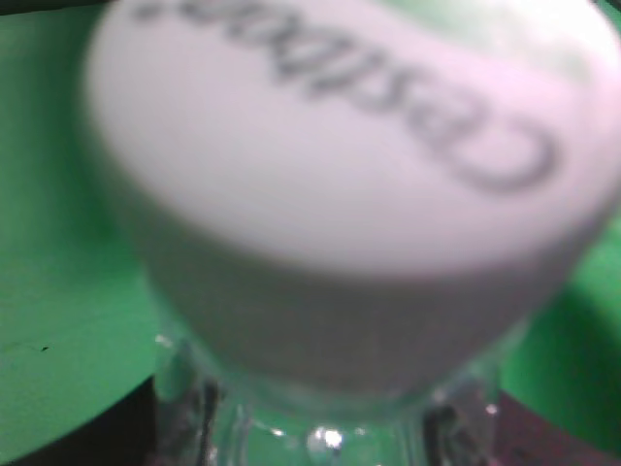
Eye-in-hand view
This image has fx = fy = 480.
As seen in the photo, which lies farther from the camera: point 174,439 or point 22,238? Answer in a sentence.
Point 22,238 lies farther out.
As seen in the photo, which lies farther from the camera: point 46,234 or point 14,359? Answer in a sentence.
Point 46,234 lies farther out.
Can you measure point 39,283 to point 99,219? Tell me briefly.
Estimated: 2.8 inches.
Tell me how far it is between point 92,341 and point 14,359. Tell me briefly.
Somewhere around 2.1 inches.
Depth reading at point 99,219? Tell me briefly.
Looks like 16.7 inches.
Roughly how far is point 46,234 from point 22,238 in the actual scene? Tell me briefly.
Around 0.7 inches.
What's the depth to point 39,283? Answer in a sentence.
It's about 15.2 inches away.
